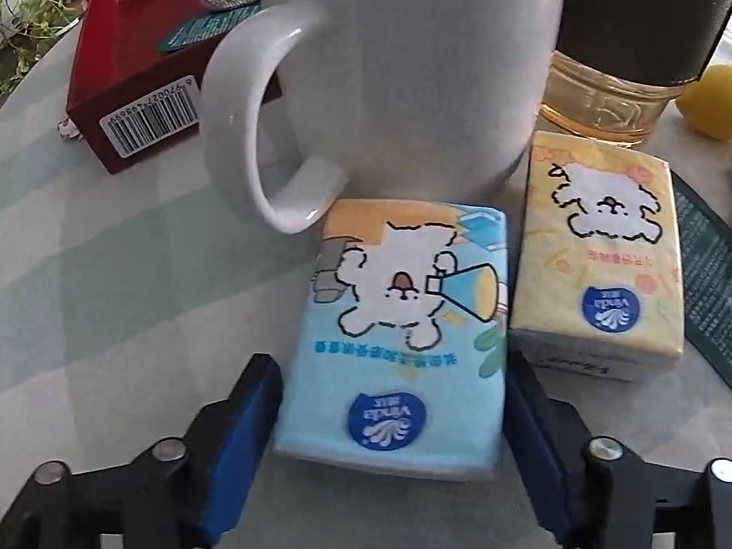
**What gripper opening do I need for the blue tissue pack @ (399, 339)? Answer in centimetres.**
5.1 cm

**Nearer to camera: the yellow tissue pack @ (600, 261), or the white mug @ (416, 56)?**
the white mug

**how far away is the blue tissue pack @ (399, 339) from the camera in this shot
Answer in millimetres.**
103 mm

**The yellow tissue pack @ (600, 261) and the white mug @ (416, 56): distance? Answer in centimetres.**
7.3 cm

